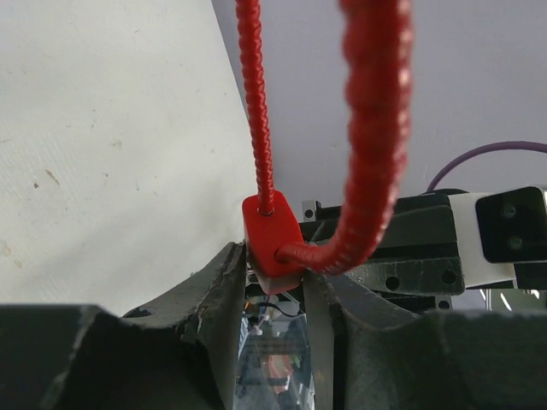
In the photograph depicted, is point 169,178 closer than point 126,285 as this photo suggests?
No

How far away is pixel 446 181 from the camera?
0.724 m

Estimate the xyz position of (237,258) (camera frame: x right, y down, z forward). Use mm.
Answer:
(-13, 17, 117)

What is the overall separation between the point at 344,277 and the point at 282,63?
667mm

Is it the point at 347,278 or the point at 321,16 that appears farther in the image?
the point at 321,16

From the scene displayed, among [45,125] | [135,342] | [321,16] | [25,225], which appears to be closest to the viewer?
[135,342]

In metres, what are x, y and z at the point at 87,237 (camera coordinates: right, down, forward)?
(-0.163, 0.025, 0.290)

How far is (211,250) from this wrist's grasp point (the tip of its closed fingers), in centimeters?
35.5

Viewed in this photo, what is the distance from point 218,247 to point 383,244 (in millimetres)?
354

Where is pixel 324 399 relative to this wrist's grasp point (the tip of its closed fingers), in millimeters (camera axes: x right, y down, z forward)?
(11, 25, -74)

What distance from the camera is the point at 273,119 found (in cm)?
74.2

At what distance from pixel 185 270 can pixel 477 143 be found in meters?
0.621

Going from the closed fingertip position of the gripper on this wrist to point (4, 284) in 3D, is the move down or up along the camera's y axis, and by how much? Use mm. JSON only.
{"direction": "down", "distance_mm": 33}

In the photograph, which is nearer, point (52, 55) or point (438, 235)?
point (438, 235)

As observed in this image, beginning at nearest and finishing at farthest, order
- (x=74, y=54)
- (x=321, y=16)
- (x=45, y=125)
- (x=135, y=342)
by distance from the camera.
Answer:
1. (x=135, y=342)
2. (x=45, y=125)
3. (x=74, y=54)
4. (x=321, y=16)

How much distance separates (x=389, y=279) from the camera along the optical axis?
0.185 m

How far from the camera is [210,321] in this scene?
0.217ft

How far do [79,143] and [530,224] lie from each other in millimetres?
342

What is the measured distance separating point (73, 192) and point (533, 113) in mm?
768

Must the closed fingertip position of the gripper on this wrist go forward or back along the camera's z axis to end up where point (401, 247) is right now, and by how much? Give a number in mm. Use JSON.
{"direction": "forward", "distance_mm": 41}

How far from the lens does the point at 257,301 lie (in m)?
0.609

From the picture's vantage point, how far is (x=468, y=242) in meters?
0.204

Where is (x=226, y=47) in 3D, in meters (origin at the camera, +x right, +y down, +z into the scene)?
(-0.095, -0.324, 0.671)

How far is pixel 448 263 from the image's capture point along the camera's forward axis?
187 millimetres

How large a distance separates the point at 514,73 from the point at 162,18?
0.614m

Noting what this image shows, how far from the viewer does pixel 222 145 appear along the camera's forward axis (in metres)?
0.580

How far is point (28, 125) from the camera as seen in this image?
0.836ft
